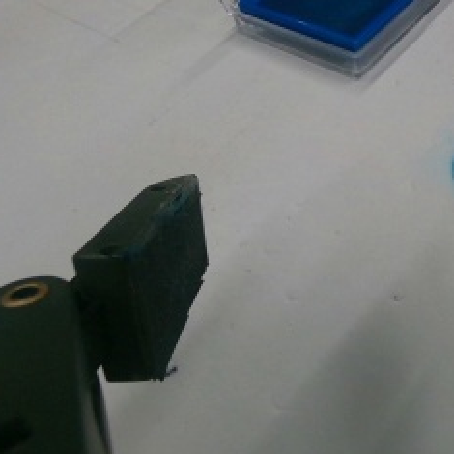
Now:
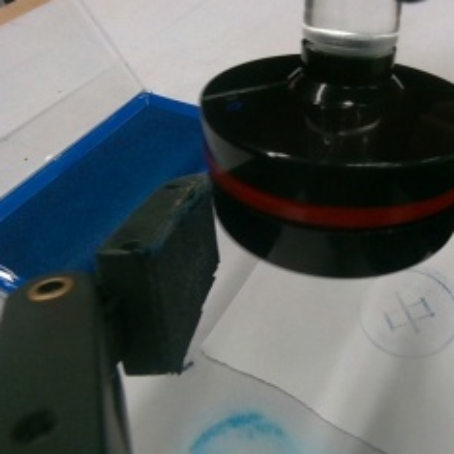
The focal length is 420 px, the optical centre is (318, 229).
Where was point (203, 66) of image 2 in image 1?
out of view
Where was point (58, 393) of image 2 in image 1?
on the gripper
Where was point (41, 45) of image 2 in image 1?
out of view
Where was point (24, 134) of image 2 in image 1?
out of view
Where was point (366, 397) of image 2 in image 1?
out of view
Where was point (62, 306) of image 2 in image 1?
on the gripper
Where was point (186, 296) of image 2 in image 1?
on the gripper
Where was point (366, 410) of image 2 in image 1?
out of view
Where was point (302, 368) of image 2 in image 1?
out of view
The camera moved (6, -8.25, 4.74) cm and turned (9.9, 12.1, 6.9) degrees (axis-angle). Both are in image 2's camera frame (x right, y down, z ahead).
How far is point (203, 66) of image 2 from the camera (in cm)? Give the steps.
Match in image 1: out of view, so can't triangulate
Estimated depth ≈ 30.1 cm
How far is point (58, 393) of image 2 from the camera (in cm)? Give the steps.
Match in image 1: it moves with the camera, so can't triangulate
Estimated depth ≈ 4.8 cm
